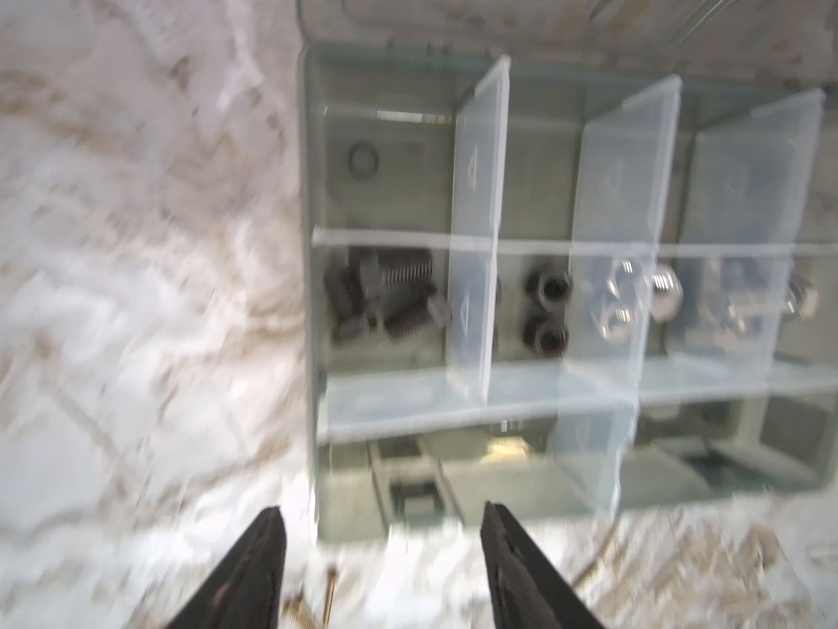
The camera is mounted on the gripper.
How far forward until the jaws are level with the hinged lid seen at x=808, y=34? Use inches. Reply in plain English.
7.7 inches forward.
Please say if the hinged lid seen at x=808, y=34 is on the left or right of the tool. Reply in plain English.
The answer is right.
